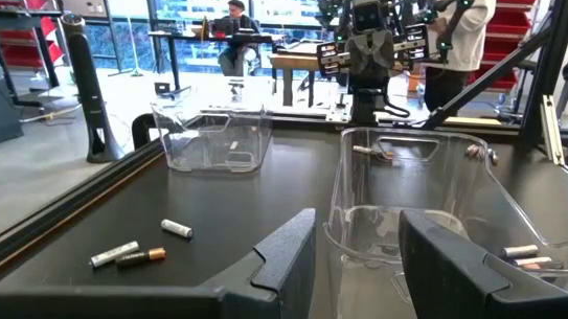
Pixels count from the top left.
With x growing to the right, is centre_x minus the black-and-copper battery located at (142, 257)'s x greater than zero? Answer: yes
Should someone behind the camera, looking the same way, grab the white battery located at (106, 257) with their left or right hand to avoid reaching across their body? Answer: left
